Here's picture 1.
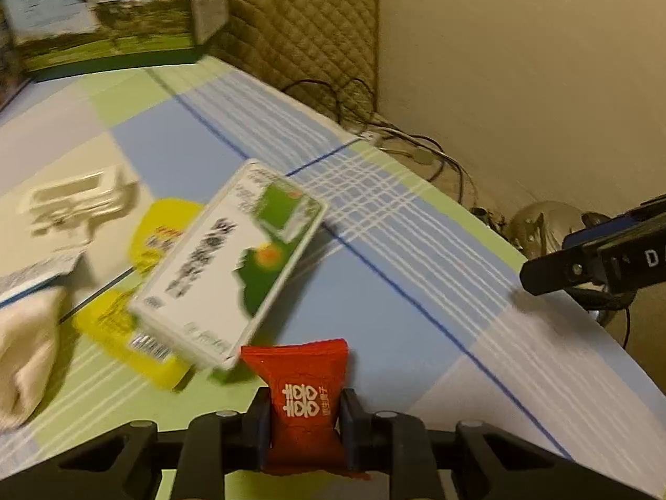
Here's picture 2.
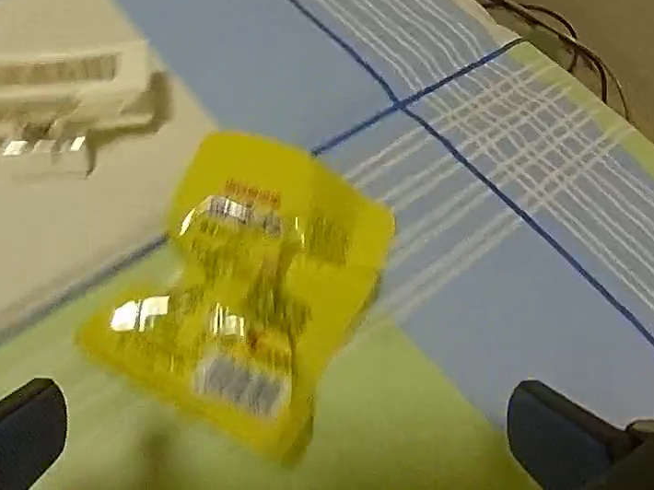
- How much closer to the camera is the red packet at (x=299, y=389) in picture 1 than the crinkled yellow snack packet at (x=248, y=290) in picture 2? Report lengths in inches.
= 3.4
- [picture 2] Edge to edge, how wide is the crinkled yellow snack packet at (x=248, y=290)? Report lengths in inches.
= 2.7
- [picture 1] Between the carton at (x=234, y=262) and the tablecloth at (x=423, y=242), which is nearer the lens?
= carton
